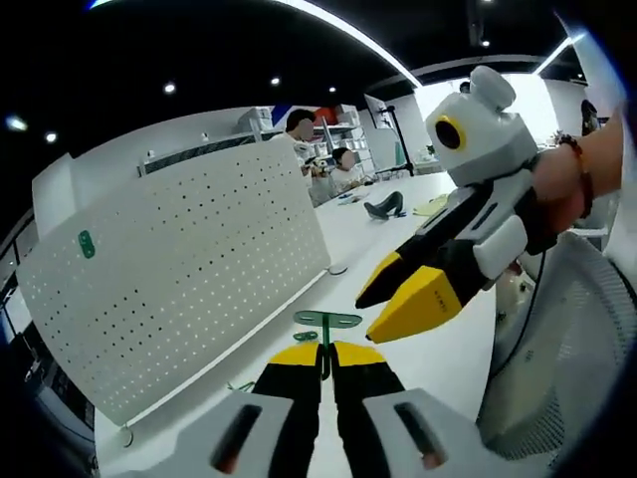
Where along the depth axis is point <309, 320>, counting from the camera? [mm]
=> 128 mm
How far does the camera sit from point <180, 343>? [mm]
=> 287 mm
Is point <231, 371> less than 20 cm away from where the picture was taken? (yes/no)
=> No
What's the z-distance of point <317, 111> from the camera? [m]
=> 3.930 m
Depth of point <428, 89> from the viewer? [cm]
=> 374.9 cm
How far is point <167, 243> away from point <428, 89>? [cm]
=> 601.1 cm
